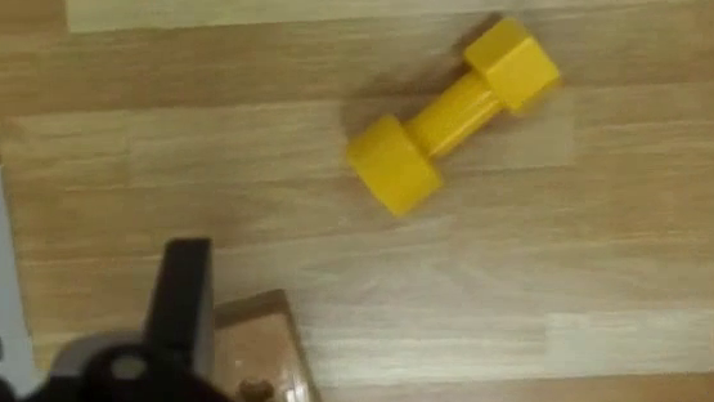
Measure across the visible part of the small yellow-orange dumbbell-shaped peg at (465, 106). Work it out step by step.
Actual size ≈ 6.8 cm
Opposite edges: (368, 186), (539, 46)
Size in the image = √((539 − 368)² + (186 − 46)²) = 221 px
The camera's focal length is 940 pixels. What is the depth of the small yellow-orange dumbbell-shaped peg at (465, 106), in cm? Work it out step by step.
Distance = focal length × actual size / size in the image = 940 × 6.8 / 221 = 28.9 cm
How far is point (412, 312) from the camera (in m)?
0.342
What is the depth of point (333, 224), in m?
0.334
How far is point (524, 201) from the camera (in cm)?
33.0
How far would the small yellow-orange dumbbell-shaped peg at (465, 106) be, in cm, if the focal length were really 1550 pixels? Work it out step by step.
Distance = focal length × actual size / size in the image = 1550 × 6.8 / 221 = 47.7 cm
